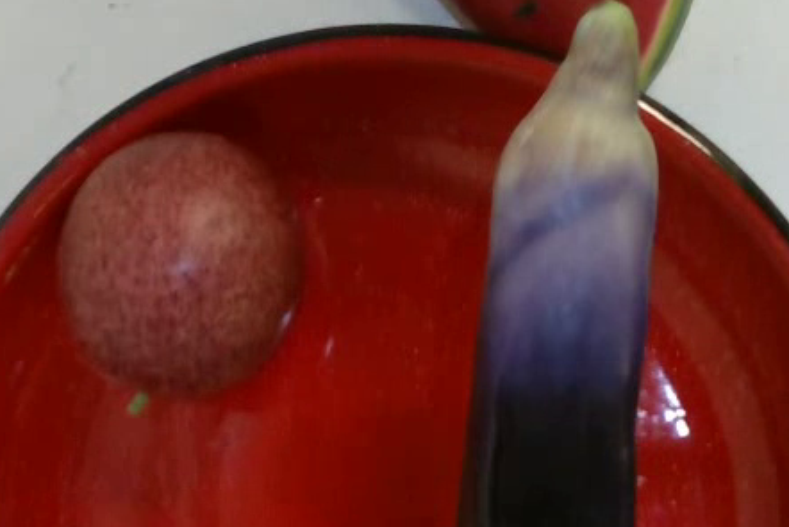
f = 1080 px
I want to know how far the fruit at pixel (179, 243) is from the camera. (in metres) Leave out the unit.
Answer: 0.256
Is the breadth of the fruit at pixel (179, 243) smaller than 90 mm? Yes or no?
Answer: yes
